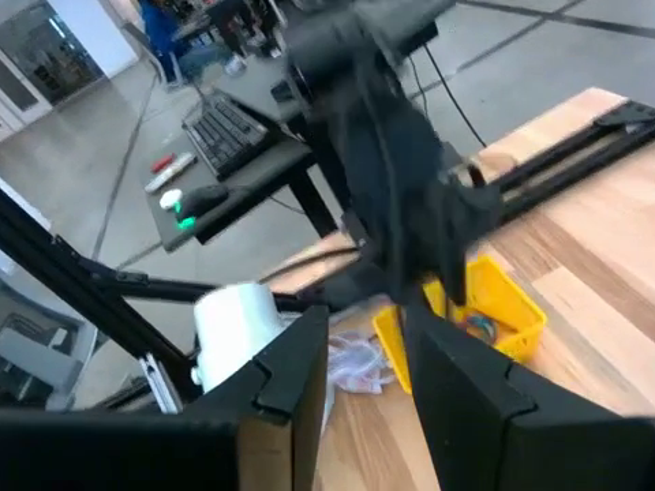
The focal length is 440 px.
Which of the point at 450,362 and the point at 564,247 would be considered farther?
the point at 564,247

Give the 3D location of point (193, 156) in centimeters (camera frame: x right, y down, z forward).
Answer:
(-34.1, -22.6, 111.9)

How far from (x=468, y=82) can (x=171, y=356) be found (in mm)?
2659

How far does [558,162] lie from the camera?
62.6 cm

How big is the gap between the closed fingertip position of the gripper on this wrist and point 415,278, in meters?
0.249

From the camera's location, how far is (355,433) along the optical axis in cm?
48.4

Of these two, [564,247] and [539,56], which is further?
[539,56]

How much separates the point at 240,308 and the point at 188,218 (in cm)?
47.6

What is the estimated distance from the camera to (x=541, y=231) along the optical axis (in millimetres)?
570

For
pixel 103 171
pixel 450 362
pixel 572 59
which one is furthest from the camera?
pixel 103 171

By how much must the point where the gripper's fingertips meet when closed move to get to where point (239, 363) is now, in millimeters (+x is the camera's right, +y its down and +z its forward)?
(-97, 98, 329)

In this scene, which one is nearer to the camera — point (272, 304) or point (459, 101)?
point (272, 304)

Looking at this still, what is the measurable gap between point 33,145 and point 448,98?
4.763 meters

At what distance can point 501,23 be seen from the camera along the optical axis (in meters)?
3.130

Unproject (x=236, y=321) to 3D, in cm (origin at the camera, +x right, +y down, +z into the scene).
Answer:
(-9.5, 7.9, 46.0)

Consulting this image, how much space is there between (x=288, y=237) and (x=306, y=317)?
2.143 m

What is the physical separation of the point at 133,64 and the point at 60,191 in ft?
6.737

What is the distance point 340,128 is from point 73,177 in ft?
16.399

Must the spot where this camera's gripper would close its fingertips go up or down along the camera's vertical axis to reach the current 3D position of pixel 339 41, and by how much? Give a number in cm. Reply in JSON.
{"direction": "up", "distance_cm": 16.7}

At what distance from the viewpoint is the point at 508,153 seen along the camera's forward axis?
69.9 centimetres

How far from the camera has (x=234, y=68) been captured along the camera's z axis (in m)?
1.266

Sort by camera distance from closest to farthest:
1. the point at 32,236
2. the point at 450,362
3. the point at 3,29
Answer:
the point at 450,362 < the point at 32,236 < the point at 3,29

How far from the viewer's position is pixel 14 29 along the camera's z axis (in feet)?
15.660

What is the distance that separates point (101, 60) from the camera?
5.188m

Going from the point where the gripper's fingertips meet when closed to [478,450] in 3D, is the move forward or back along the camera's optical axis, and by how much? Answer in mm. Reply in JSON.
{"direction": "back", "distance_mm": 43}

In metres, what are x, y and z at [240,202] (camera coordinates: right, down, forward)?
(-0.172, -0.085, 0.879)

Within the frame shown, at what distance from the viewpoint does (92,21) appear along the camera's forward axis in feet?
16.384
